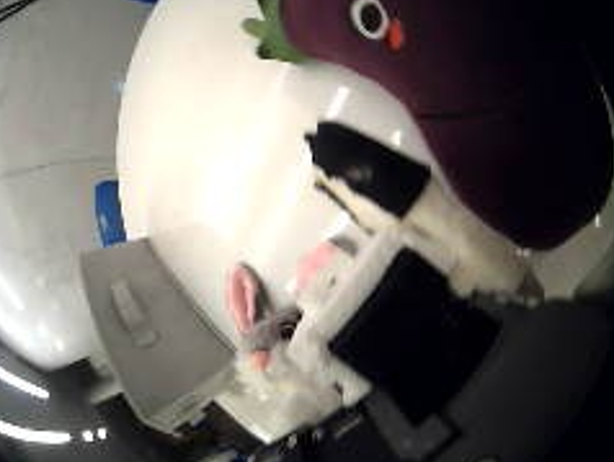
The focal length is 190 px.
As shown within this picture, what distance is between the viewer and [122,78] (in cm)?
69.6

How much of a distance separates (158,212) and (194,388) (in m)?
0.272

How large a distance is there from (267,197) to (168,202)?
0.627ft

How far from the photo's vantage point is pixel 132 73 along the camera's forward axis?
24.3 cm

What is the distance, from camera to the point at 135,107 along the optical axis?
9.93 inches

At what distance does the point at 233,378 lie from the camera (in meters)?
0.283

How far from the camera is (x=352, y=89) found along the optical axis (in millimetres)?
95

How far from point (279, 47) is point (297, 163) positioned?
0.074m

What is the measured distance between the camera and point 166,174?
0.729 feet

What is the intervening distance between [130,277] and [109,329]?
0.104 m

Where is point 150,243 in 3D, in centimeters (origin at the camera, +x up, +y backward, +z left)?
(-3.0, -32.2, 31.8)

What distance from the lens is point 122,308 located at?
0.607ft

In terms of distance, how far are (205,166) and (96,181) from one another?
1835mm

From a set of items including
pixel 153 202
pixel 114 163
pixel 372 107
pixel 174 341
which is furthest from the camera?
pixel 114 163

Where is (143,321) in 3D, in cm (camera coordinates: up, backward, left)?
(-13.3, -19.8, 22.3)

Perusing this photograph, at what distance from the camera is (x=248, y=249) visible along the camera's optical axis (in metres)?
0.169

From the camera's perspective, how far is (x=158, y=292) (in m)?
0.248

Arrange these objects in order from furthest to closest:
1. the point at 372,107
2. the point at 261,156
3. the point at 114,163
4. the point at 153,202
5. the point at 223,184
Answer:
the point at 114,163
the point at 153,202
the point at 223,184
the point at 261,156
the point at 372,107

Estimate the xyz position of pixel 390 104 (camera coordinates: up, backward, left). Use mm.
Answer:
(65, -89, -47)

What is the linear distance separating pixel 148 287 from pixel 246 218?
243 mm

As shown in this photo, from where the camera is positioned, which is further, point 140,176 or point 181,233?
point 140,176

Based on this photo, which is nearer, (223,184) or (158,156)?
(223,184)

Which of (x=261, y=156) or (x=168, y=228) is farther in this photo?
(x=168, y=228)
